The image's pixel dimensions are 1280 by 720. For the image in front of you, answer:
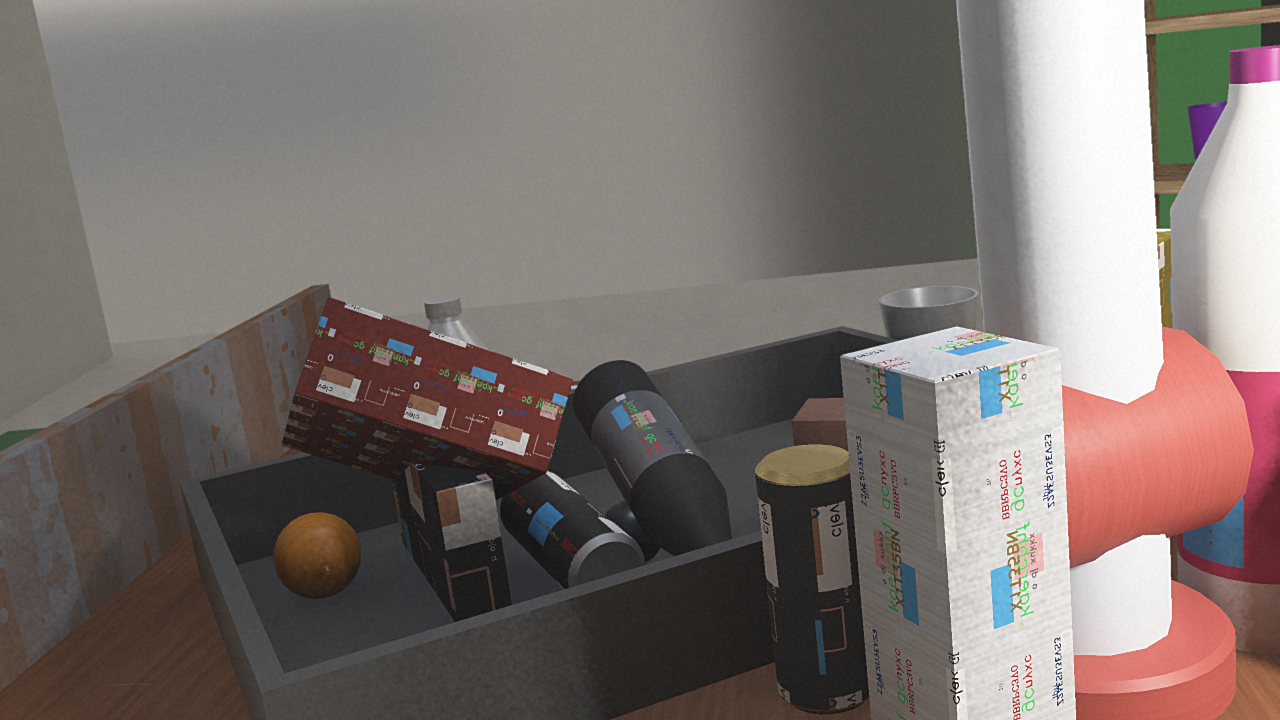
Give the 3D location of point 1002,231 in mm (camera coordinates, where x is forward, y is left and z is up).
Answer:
(592, -170, 60)

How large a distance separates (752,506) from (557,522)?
0.197 metres

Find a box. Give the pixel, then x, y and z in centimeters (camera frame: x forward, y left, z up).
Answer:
(454, 536), at (79.9, 11.7, -11.2)

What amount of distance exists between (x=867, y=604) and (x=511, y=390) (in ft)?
0.921

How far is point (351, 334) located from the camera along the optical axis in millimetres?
750

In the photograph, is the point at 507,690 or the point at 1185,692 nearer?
the point at 1185,692

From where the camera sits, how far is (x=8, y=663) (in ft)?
2.697

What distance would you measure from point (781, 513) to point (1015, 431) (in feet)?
0.493

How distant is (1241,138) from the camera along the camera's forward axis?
62.8cm

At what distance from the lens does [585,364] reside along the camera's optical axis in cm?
424.3

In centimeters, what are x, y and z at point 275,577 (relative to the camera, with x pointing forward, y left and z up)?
(93.8, 27.0, -16.1)

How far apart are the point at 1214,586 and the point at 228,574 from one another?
559 mm

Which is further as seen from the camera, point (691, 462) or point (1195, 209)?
point (691, 462)

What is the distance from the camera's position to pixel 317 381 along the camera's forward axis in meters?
0.738

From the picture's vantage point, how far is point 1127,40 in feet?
1.849

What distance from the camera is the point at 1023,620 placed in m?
0.542

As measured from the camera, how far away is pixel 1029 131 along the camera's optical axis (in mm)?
570

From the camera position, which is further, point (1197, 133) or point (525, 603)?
point (1197, 133)
